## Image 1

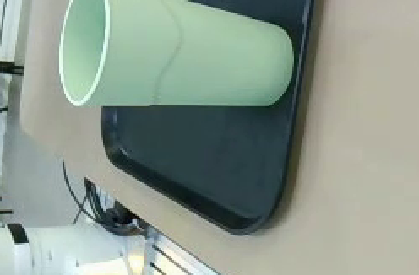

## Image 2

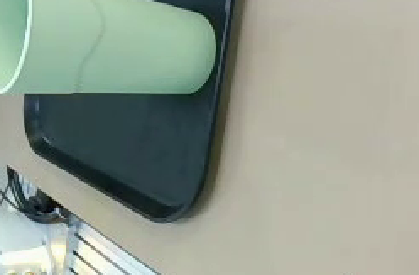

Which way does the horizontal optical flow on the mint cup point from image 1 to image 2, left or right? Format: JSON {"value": "left"}
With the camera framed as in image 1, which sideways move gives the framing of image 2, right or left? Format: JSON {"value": "right"}
